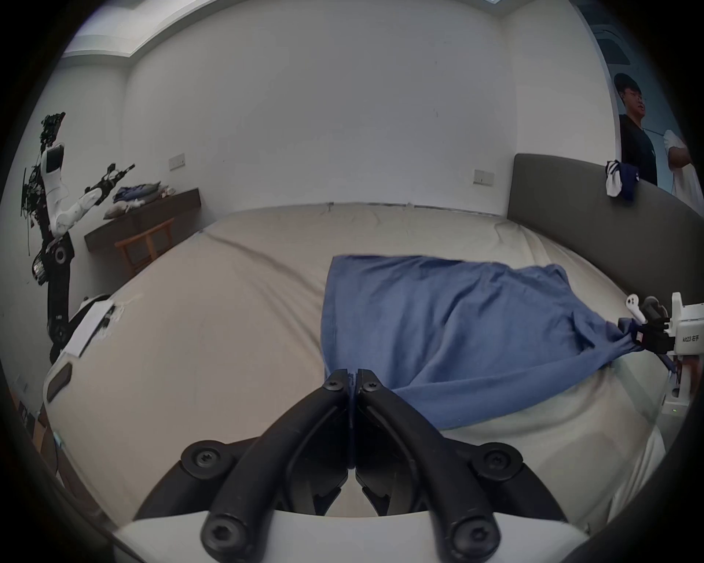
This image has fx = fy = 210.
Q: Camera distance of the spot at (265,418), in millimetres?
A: 194 mm, roughly.
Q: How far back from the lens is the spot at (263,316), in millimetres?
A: About 349 mm from the camera.
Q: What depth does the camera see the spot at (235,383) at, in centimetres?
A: The camera is 22.9 cm from the spot at (235,383).
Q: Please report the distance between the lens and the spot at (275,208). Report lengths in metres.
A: The camera is 1.214 m from the spot at (275,208).
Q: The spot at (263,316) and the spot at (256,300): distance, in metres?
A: I get 0.057 m.
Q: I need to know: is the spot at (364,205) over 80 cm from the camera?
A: yes
